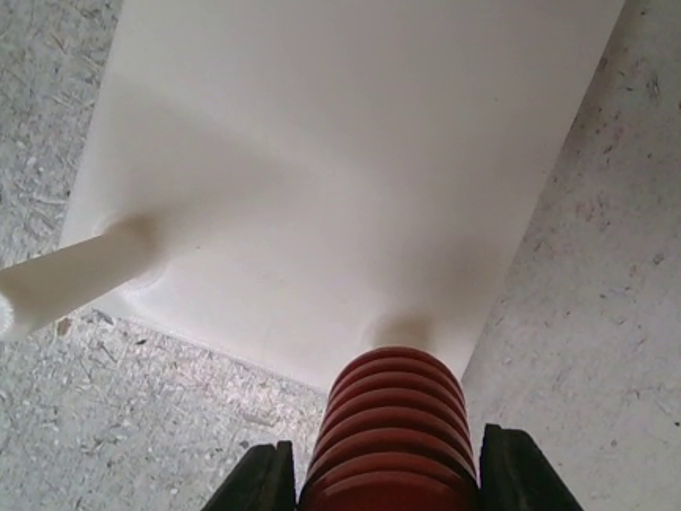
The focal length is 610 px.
Query: Estimate the true distance between pixel (153, 415) and pixel (587, 263).
Result: About 5.7 inches.
Query: Order pixel (85, 343) and pixel (477, 170) by distance to the camera: which is closest?
Result: Pixel (477, 170).
Query: Depth of pixel (431, 417) from the viewer?
Result: About 3.7 inches.
Query: Is the separation between pixel (455, 279) and the camera under 9 inches? Answer yes or no.
Result: Yes.
Query: Tell me if pixel (587, 263) is nearer to the camera than 5 inches. Answer yes or no.
Result: No.
